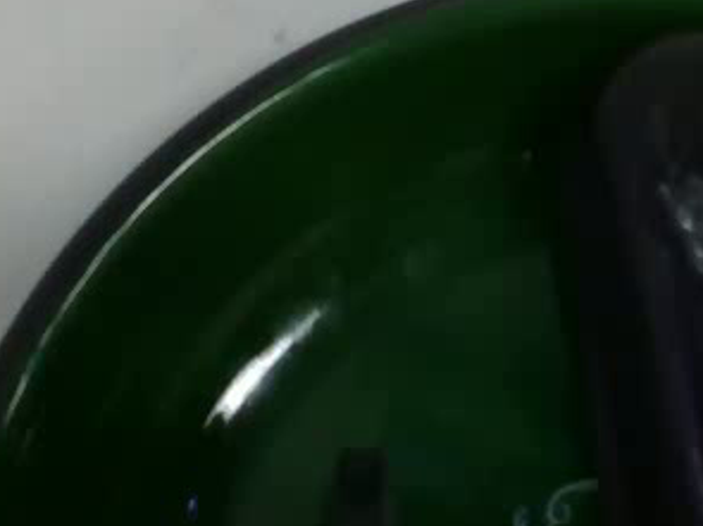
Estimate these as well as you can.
Where along the depth axis is the surface at (508,117), counting from the camera (cm)? Number only.
=> 22.7
Tell me the distance between the surface at (291,408) and the surface at (403,234). Use cm. Number only.
=> 3.3
What is the distance between the camera and the surface at (291,408) (cm)? Number only.
=> 22.8
I'd like the distance from the camera to the surface at (361,263). Use cm. Number only.
=> 23.2
More than 50 centimetres between the camera and the surface at (170,348)? True or false?
=> False.
the depth at the surface at (403,234) (cm)? Number only.
=> 23.3
Distance of the surface at (170,348) relative to the surface at (282,20) (cm)? Number only.
=> 6.1
How far back from the lens is the surface at (542,20) (cm)? Number only.
=> 21.5
